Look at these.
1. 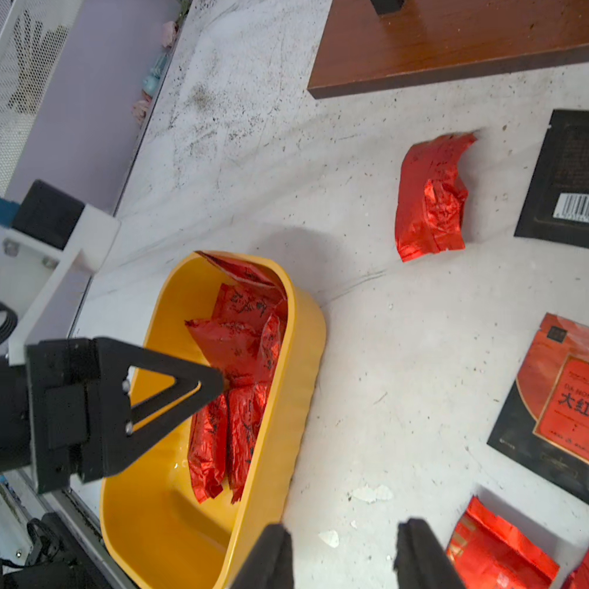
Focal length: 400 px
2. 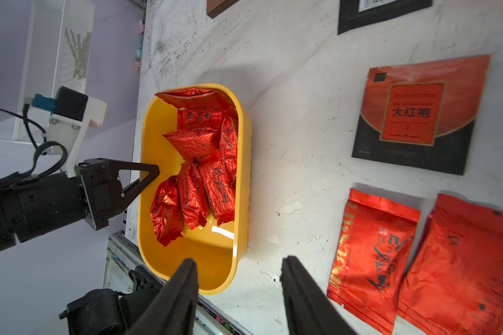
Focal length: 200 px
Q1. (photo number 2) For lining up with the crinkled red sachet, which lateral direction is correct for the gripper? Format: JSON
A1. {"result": "left"}

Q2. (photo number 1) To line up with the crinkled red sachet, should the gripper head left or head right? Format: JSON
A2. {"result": "right"}

